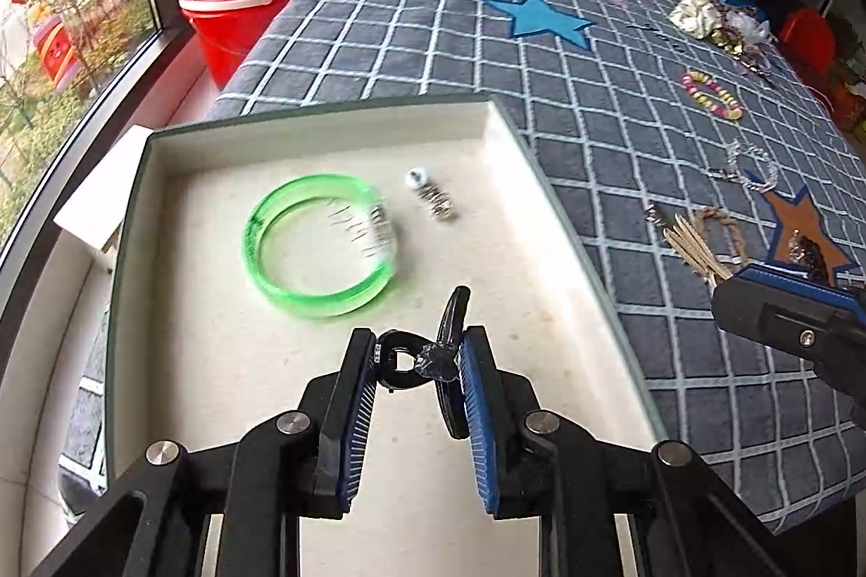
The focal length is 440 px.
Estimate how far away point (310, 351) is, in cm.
18.1
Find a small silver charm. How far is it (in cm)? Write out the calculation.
Location: (433, 198)
Opposite edges: (410, 168), (450, 219)
Apparent span = √((450 - 410)² + (219 - 168)²) = 65 px
Physical span ≈ 3.8 cm
Depth = focal length × physical span / apparent span = 440 × 3.8 / 65 = 25.7 cm
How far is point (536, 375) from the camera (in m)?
0.185
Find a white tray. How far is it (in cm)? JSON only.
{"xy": [507, 141], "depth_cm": 23.9}
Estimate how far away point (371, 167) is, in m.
0.250
